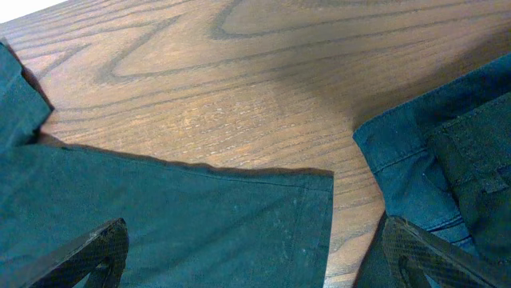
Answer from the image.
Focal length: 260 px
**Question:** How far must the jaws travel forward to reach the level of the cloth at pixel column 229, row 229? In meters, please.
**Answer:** 0.117 m.

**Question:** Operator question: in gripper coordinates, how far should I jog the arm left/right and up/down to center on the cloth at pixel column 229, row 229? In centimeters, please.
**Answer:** 2.3 cm to the left, then 10.4 cm down.

